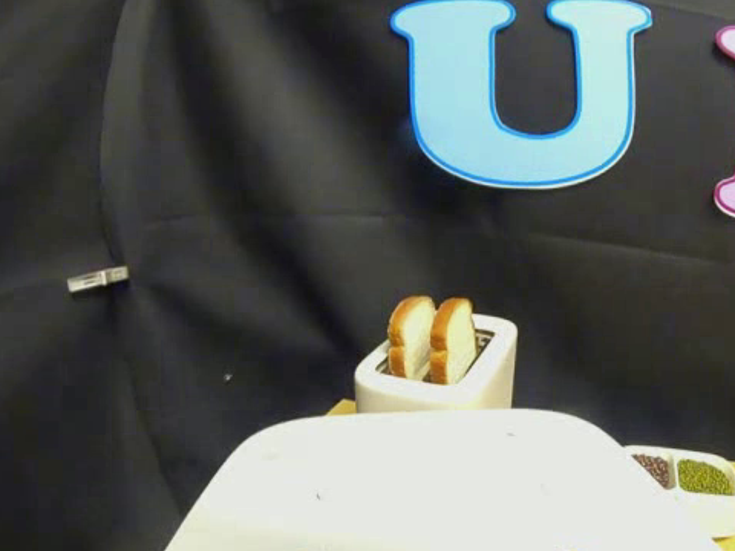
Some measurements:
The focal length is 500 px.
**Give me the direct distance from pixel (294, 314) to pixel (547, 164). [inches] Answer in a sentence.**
It comes to 17.3 inches.

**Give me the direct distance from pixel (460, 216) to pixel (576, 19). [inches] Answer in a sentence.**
It comes to 13.2 inches.

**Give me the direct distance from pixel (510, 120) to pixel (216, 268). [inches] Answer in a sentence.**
It comes to 20.3 inches.

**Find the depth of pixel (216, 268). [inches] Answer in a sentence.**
That's 30.9 inches.

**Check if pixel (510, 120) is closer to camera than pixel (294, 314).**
Yep.

